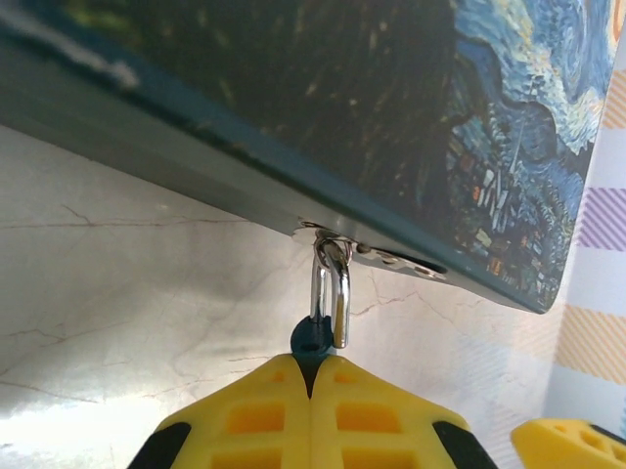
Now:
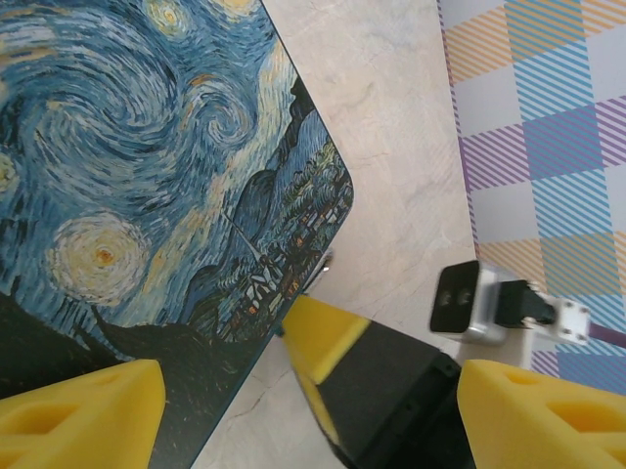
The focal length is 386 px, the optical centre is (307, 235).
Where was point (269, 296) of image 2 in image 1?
moved
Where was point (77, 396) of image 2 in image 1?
on the gripper
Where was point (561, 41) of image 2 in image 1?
out of view
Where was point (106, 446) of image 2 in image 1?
on the gripper
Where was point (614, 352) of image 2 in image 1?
out of view
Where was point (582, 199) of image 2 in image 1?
out of view
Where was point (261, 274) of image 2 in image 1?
moved
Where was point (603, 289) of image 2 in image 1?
out of view
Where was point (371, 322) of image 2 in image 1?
moved
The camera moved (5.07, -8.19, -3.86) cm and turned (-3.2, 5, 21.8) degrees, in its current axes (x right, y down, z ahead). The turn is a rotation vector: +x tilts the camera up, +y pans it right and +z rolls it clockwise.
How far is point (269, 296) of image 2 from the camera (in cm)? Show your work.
In image 1: it moved, so can't triangulate
Depth ~ 13.9 cm
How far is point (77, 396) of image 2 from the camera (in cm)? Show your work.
In image 1: it moves with the camera, so can't triangulate
Depth ~ 7.2 cm
